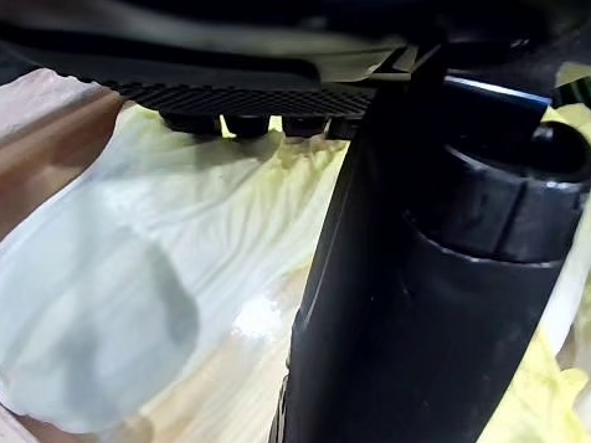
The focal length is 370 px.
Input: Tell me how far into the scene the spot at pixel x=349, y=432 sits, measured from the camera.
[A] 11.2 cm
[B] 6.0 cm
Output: [B]
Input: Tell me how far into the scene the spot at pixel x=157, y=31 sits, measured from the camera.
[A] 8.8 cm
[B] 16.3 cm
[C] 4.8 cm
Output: [C]
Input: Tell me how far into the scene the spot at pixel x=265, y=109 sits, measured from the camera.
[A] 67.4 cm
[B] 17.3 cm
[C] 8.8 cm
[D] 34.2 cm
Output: [C]
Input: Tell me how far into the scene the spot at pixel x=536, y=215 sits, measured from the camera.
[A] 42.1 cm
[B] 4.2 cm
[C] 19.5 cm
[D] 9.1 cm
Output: [B]
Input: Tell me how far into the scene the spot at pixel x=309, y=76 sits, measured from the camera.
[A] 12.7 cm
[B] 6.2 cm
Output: [B]
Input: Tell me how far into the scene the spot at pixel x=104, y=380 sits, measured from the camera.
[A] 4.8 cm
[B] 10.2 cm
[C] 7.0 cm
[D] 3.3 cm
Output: [B]
